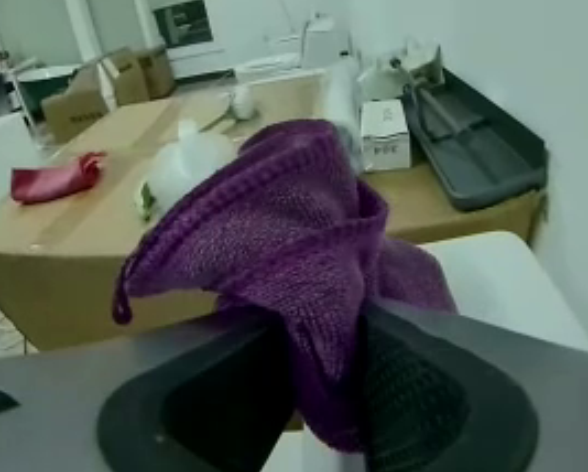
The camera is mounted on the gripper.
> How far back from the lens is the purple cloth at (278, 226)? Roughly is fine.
That's 98 millimetres.
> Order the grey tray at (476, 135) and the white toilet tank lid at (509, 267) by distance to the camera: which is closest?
Looks like the white toilet tank lid.
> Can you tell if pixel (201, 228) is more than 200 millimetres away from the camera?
No
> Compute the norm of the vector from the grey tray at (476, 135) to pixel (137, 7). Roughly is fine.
Best guess: 4009 millimetres.
